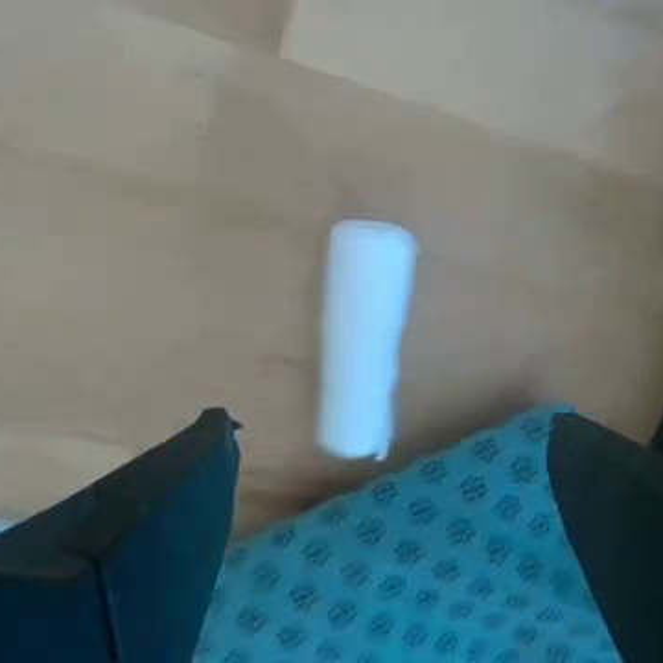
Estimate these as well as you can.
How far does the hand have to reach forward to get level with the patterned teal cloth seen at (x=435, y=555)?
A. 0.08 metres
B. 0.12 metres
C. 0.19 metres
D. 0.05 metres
A. 0.08 metres
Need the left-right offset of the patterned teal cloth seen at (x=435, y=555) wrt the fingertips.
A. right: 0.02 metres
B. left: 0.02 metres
A. right: 0.02 metres
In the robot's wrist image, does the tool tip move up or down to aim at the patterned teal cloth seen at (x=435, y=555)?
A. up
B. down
B. down
